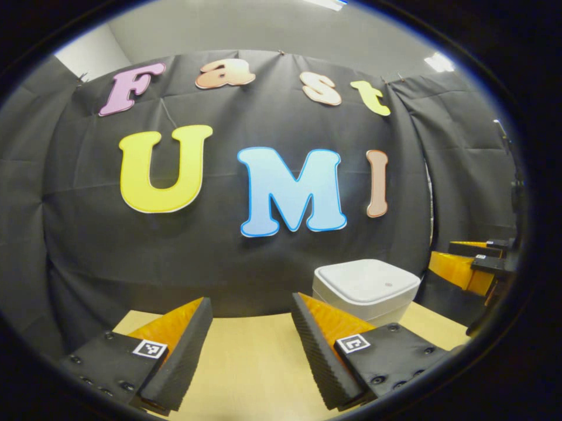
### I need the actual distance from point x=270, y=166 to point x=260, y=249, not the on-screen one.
297 mm

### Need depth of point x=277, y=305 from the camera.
601 mm

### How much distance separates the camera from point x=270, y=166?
574 mm

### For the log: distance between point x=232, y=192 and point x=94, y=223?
533 mm

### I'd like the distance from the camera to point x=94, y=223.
410 mm

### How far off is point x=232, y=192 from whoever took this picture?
552 mm

